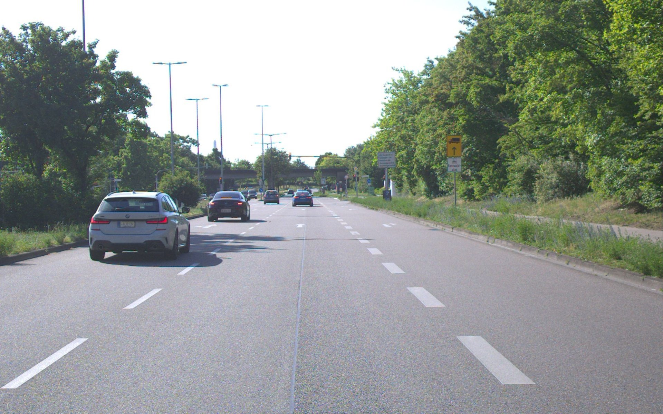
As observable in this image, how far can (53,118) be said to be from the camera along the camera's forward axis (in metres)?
35.9

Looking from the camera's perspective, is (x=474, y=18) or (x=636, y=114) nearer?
(x=636, y=114)

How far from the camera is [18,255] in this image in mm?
24271

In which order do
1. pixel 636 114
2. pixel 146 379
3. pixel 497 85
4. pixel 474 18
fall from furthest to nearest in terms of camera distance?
pixel 474 18 > pixel 497 85 > pixel 636 114 > pixel 146 379

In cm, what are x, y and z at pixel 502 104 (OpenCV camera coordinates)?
(942, -530, 6431)

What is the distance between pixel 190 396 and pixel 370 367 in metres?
1.96

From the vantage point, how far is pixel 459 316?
46.8ft

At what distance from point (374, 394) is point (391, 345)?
2841mm

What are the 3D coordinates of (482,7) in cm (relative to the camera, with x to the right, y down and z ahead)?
(902, -1142, 6953)

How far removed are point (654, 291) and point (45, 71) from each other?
24384mm

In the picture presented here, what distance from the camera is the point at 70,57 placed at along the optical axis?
37.7 meters

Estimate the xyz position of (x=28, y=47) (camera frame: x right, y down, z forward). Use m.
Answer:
(-9.27, -4.76, 36.50)

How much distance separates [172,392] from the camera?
29.2 ft

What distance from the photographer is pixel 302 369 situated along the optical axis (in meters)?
10.2

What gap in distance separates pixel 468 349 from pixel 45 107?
28.0 metres

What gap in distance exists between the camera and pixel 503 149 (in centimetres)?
6552

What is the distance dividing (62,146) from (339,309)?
25.5 meters

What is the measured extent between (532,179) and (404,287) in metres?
37.1

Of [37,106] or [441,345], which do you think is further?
[37,106]

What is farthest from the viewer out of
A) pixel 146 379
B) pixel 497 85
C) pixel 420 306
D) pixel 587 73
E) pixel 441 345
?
pixel 497 85

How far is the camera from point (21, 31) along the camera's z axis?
3720cm

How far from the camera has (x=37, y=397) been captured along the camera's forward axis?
8.68 meters

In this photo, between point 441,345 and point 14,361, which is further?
point 441,345
